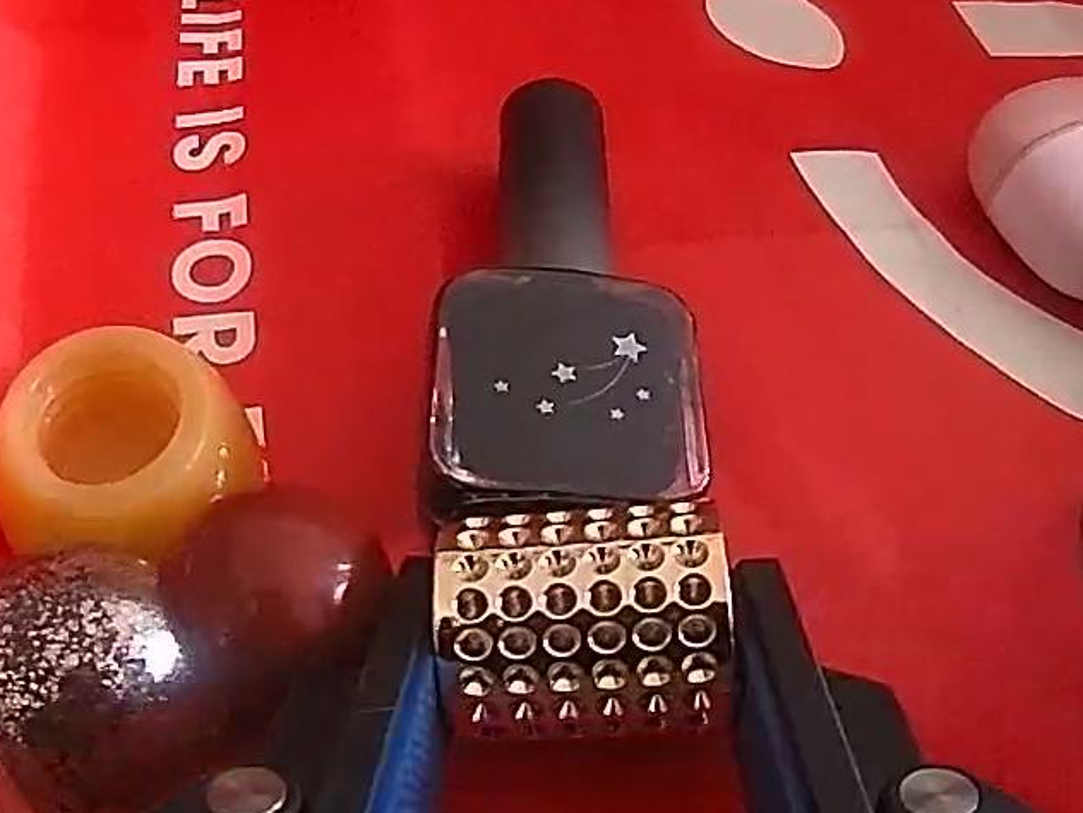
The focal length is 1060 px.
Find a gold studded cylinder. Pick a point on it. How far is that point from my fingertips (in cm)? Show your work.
Where the fingertips would meet: at (582, 598), depth ≈ 13.1 cm
Gold studded cylinder: at (569, 618), depth ≈ 10.1 cm
Forward = object depth - fingertip depth = 10.1 - 13.1 = -3.0 cm
Right of the fingertips ≈ -0.1 cm
Down from the fingertips ≈ -0.6 cm
Straight-line distance = √(forward² + right² + down²) = √((-3.0)² + (-0.1)² + (-0.6)²) = 3.1 cm
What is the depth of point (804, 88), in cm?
20.6
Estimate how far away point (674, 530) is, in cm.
11.0
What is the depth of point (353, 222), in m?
0.166
